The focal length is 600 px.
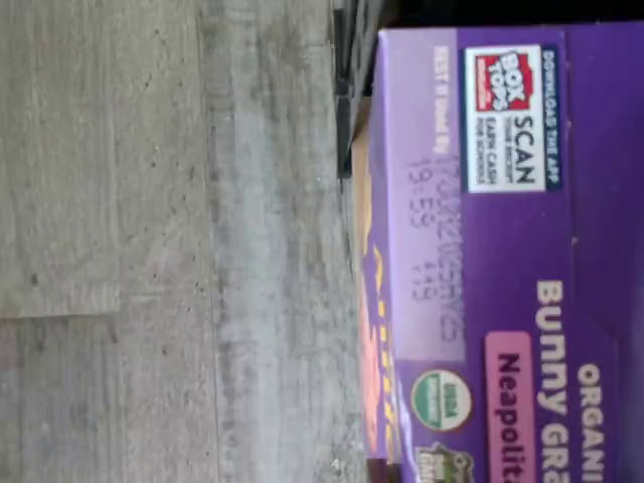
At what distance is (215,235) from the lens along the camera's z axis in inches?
15.32

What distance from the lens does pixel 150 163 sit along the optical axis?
0.389m

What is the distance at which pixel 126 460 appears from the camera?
38.2 centimetres

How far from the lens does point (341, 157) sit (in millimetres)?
384

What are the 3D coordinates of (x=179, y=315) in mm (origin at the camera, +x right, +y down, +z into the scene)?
(-96, 40, 386)

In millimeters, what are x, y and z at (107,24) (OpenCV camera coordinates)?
(-143, -146, 391)

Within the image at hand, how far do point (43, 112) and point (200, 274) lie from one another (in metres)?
0.143

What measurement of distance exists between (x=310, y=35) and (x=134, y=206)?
15.8 centimetres

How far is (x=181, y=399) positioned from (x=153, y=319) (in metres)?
0.054

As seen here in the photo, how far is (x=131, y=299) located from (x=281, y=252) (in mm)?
99

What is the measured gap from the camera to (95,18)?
0.391 metres

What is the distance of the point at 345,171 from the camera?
0.382m

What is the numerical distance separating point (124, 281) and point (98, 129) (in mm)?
98

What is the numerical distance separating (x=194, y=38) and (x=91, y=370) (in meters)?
0.221

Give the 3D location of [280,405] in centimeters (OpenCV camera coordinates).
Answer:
(-3.2, 9.7, 38.7)

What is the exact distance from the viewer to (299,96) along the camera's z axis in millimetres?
395

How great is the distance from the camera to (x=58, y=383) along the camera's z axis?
1.253 ft

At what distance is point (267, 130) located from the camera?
0.393 meters
